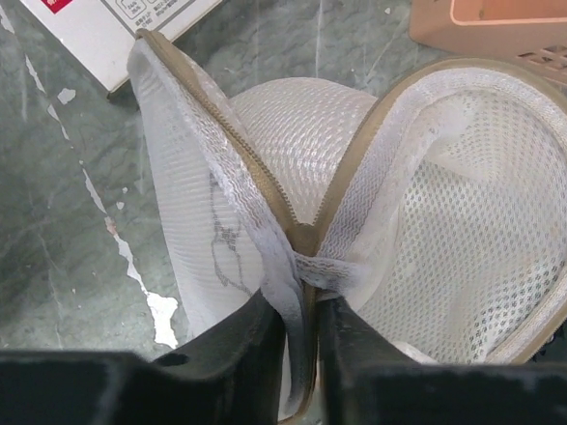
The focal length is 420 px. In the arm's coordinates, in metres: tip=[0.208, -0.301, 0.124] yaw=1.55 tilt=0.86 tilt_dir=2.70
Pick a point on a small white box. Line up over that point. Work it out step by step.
Small white box: at (94, 26)
Where the gripper would land: (227, 241)
Offset right in the image ≈ -0.066 m
Offset up in the image ≈ 0.104 m
Image right, in the arm's axes = (cos(yaw), sin(yaw)) = (cos(1.55), sin(1.55)) = (0.021, 1.000)
Image up, in the arm's axes = (-sin(yaw), cos(yaw)) = (-1.000, 0.021)
Move = offset right × image right + offset up × image up = -0.066 × (0.021, 1.000) + 0.104 × (-1.000, 0.021) = (-0.105, -0.064) m
Goal = tip + move = (0.208, -0.301) + (-0.105, -0.064) = (0.103, -0.365) m
Length of the move = √((-0.105)² + (-0.064)²) = 0.123 m
Lined up already (within 0.02 m)? 0.123 ≥ 0.02, so no
